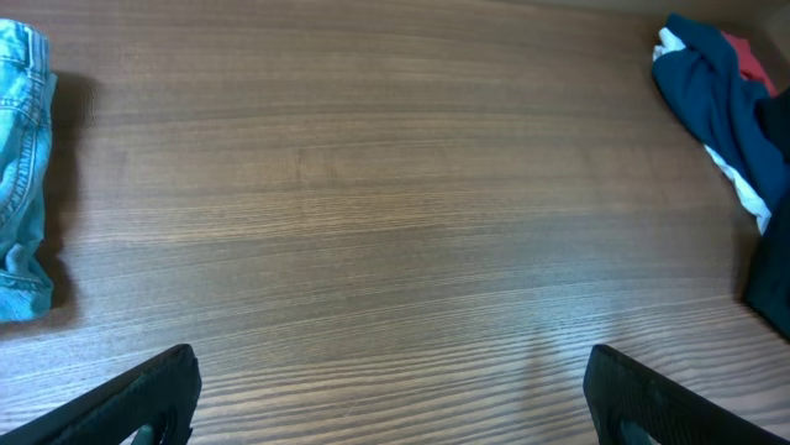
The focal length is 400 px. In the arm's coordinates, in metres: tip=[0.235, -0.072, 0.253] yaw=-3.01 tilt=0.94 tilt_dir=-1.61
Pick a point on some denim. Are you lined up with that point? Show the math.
Denim: pixel (29, 79)
Going straight down, the gripper lands at: (320, 406)
Offset right in the image ≈ -0.270 m
Offset up in the image ≈ 0.245 m
Image right, in the arm's axes = (cos(yaw), sin(yaw)) = (cos(-3.01), sin(-3.01)) = (-0.991, -0.131)
Image up, in the arm's axes = (-sin(yaw), cos(yaw)) = (0.131, -0.991)
Move = offset right × image right + offset up × image up = -0.270 × (-0.991, -0.131) + 0.245 × (0.131, -0.991) = (0.300, -0.207) m
New position = tip + move = (0.235, -0.072) + (0.300, -0.207) = (0.535, -0.279) m
Distance to move = √(0.300² + (-0.207)²) = 0.364 m
Lined up (within 0.02 m)? 0.364 ≥ 0.02, so no
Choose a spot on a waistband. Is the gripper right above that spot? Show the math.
Waistband: pixel (26, 43)
Going straight down, the gripper lands at: (320, 406)
Offset right in the image ≈ -0.281 m
Offset up in the image ≈ 0.278 m
Image right, in the arm's axes = (cos(yaw), sin(yaw)) = (cos(-3.01), sin(-3.01)) = (-0.991, -0.131)
Image up, in the arm's axes = (-sin(yaw), cos(yaw)) = (0.131, -0.991)
Move = offset right × image right + offset up × image up = -0.281 × (-0.991, -0.131) + 0.278 × (0.131, -0.991) = (0.315, -0.239) m
New position = tip + move = (0.235, -0.072) + (0.315, -0.239) = (0.550, -0.311) m
Distance to move = √(0.315² + (-0.239)²) = 0.395 m
Lined up (within 0.02 m)? 0.395 ≥ 0.02, so no
